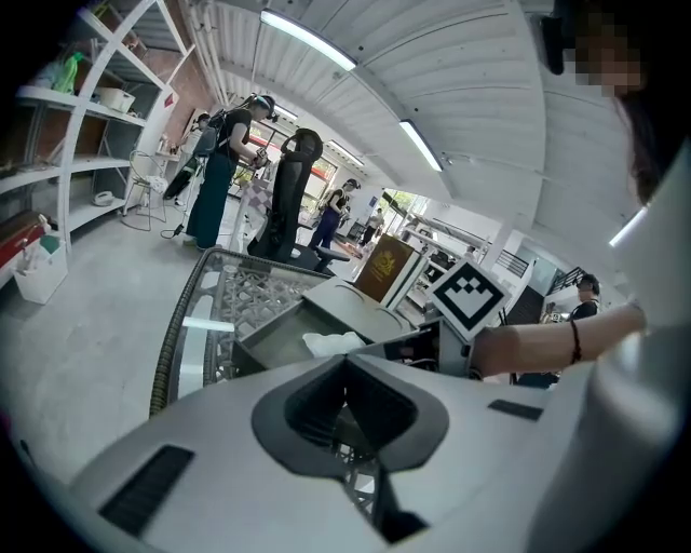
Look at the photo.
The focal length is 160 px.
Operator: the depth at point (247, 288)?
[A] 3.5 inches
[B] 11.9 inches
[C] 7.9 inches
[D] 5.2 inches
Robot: B
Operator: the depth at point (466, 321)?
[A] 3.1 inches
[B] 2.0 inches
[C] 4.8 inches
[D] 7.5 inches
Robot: C
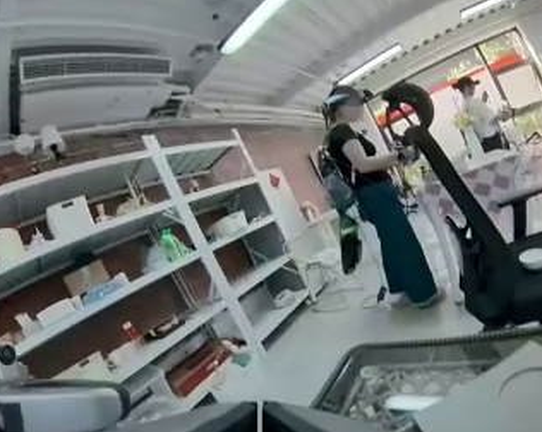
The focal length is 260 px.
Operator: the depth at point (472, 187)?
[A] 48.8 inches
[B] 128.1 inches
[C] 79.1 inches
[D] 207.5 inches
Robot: A
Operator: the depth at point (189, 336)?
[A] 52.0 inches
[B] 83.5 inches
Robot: B
